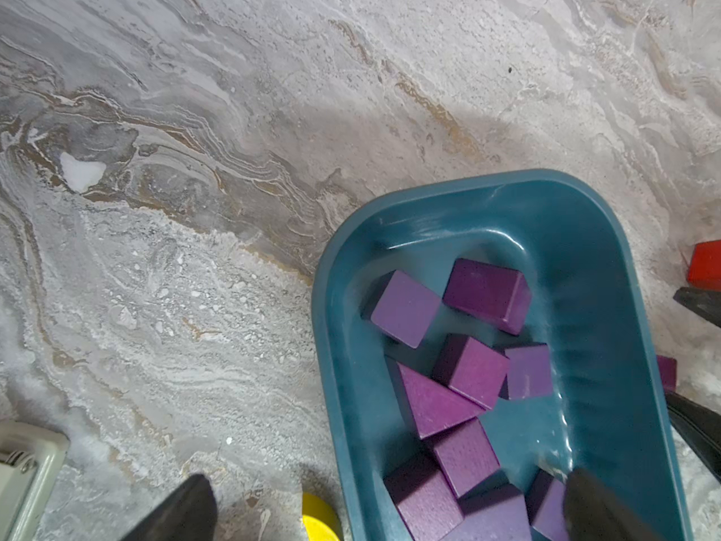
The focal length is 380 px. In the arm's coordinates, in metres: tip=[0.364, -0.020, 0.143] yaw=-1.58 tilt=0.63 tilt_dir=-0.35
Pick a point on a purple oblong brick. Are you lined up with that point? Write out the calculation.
Purple oblong brick: pixel (486, 291)
Going straight down, the gripper lands at: (351, 422)
Offset right in the picture ~ 0.086 m
Offset up in the picture ~ 0.055 m
Picture right, in the arm's axes = (cos(yaw), sin(yaw)) = (cos(-1.58), sin(-1.58)) = (-0.009, -1.000)
Picture up, in the arm's axes = (-sin(yaw), cos(yaw)) = (1.000, -0.009)
Move = offset right * picture right + offset up * picture up = 0.086 * (-0.009, -1.000) + 0.055 * (1.000, -0.009) = (0.054, -0.086) m
New position = tip + move = (0.364, -0.020) + (0.054, -0.086) = (0.418, -0.106) m
Length of the move = sqrt(0.054**2 + (-0.086)**2) = 0.102 m
Lined up (within 0.02 m)? 0.102 >= 0.02, so no
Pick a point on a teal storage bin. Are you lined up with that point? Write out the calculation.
Teal storage bin: pixel (528, 220)
Going straight down, the gripper lands at: (351, 422)
Offset right in the picture ~ 0.113 m
Offset up in the picture ~ 0.095 m
Picture right, in the arm's axes = (cos(yaw), sin(yaw)) = (cos(-1.58), sin(-1.58)) = (-0.009, -1.000)
Picture up, in the arm's axes = (-sin(yaw), cos(yaw)) = (1.000, -0.009)
Move = offset right * picture right + offset up * picture up = 0.113 * (-0.009, -1.000) + 0.095 * (1.000, -0.009) = (0.094, -0.114) m
New position = tip + move = (0.364, -0.020) + (0.094, -0.114) = (0.458, -0.134) m
Length of the move = sqrt(0.094**2 + (-0.114)**2) = 0.148 m
Lined up (within 0.02 m)? 0.148 >= 0.02, so no
